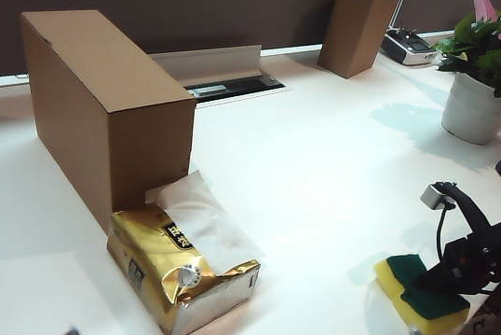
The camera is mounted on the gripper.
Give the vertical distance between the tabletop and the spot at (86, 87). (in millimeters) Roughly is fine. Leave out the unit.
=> 173
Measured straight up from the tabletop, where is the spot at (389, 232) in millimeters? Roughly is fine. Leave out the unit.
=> 0
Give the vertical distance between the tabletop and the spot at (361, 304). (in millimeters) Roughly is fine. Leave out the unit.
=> 0
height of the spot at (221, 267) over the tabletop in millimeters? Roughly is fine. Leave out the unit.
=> 60
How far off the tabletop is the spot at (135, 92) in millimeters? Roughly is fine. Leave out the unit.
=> 175
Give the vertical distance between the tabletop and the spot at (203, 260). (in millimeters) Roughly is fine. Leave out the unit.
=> 64
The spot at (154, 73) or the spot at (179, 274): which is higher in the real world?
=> spot at (154, 73)
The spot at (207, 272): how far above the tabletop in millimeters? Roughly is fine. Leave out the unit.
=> 63
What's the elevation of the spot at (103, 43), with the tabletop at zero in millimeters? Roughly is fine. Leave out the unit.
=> 176
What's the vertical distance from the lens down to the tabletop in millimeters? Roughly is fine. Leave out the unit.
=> 380
